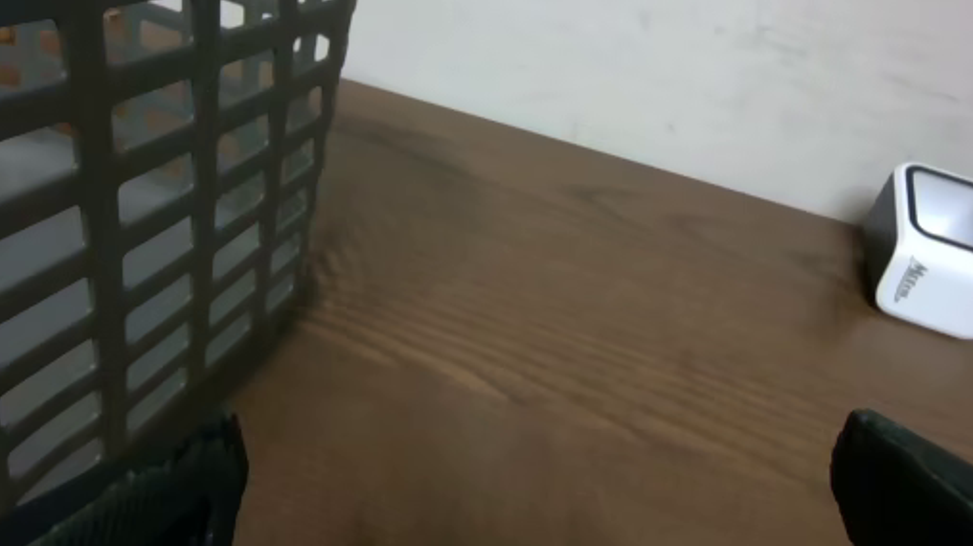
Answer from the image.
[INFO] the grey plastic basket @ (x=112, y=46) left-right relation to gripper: left
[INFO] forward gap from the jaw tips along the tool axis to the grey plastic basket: 7.7 cm
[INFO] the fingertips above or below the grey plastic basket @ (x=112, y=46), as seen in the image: below
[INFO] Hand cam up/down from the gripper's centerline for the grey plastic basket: up
